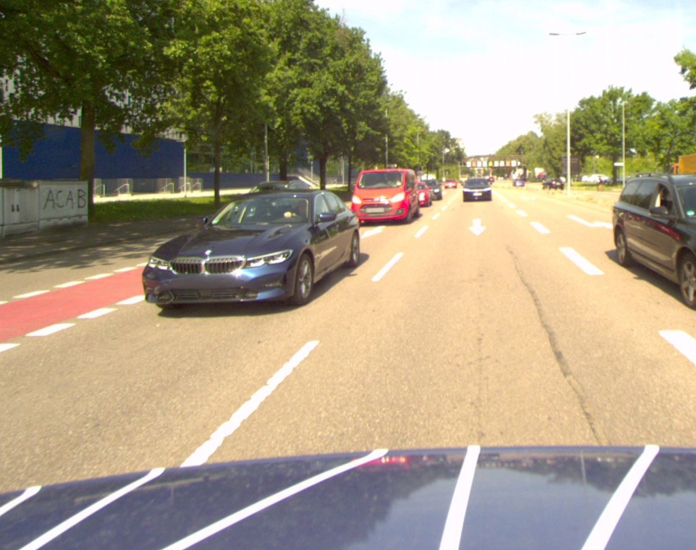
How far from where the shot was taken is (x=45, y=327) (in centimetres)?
776

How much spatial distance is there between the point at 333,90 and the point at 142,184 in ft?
66.3

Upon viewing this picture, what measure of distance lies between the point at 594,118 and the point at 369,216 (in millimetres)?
55598

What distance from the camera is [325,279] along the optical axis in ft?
26.7

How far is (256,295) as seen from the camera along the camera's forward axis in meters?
6.40

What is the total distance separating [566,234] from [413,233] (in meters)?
4.78

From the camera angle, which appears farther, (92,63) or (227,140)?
(227,140)

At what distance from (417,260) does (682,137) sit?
43431 millimetres

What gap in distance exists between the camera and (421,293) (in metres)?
7.83

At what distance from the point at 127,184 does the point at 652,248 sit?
4136 cm

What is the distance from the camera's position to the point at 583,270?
836 centimetres

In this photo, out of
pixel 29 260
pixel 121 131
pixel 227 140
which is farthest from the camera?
pixel 227 140

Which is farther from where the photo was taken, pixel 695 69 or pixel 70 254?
pixel 695 69

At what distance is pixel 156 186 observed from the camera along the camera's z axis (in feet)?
166

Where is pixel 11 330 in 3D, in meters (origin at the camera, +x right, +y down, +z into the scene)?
(-3.88, 0.56, 7.78)

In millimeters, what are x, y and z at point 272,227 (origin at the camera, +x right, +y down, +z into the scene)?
(-1117, -808, 9143)

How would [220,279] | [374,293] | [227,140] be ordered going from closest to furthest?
[220,279]
[374,293]
[227,140]

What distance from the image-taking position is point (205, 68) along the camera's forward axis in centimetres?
1913

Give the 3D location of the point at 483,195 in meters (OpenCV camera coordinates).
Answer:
(8.72, -4.89, 32.28)

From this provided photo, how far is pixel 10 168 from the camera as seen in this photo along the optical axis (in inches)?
1449

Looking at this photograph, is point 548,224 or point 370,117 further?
point 370,117

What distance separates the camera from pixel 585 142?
6005cm

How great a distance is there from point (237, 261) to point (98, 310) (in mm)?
2814
